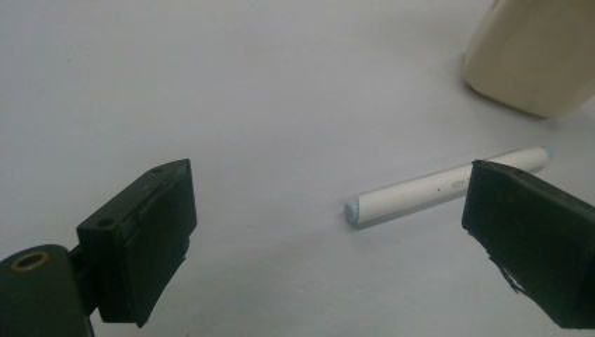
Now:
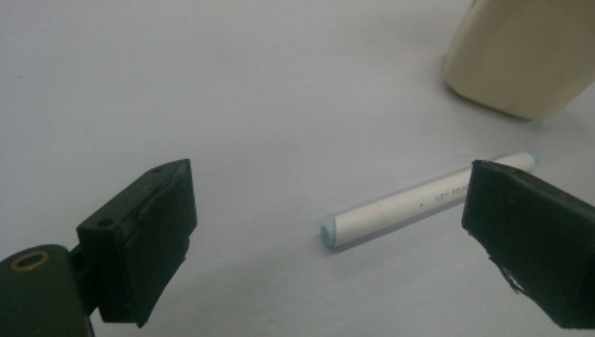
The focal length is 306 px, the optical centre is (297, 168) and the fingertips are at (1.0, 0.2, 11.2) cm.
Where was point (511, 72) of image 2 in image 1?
[529, 71]
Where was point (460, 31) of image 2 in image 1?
[481, 31]
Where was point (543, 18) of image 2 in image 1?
[561, 20]
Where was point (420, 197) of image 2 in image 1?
[437, 183]
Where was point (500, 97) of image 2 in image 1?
[517, 95]
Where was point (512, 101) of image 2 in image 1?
[528, 100]
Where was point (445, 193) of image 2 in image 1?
[461, 181]
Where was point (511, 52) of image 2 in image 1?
[529, 52]
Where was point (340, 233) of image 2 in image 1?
[363, 212]
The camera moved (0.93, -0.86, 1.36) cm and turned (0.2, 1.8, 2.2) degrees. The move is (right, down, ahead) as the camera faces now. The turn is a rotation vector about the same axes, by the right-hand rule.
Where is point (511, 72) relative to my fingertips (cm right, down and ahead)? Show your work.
Same point in image 1: (529, 71)
Lens distortion: small
Without the rotation = (529, 71) rotated by (-0.2, -1.8, -2.2) degrees = (510, 66)
Shift in y = 66 - 72 = -6 px, too small to triangulate
Depth ≈ 19.3 cm
Right of the camera ≈ 13.7 cm
Down from the camera ≈ -6.2 cm
From the fingertips = (right, down, depth) - fingertips = (13.7, -6.2, 19.3) - (1.0, 0.2, 11.2) = (12.7, -6.4, 8.1) cm
Between the fingers? no
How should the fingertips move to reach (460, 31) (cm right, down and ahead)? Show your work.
Same point in image 1: (481, 31)
Lens distortion: small
Without the rotation = (481, 31) rotated by (-0.2, -1.8, -2.2) degrees = (463, 28)
Shift in x = 463 - 460 = 3 px, too small to triangulate
Depth ≈ 21.5 cm
Right of the camera ≈ 11.6 cm
Down from the camera ≈ -9.8 cm
From the fingertips = (right, down, depth) - fingertips = (11.6, -9.8, 21.5) - (1.0, 0.2, 11.2) = (10.6, -10.0, 10.3) cm
Between the fingers? no
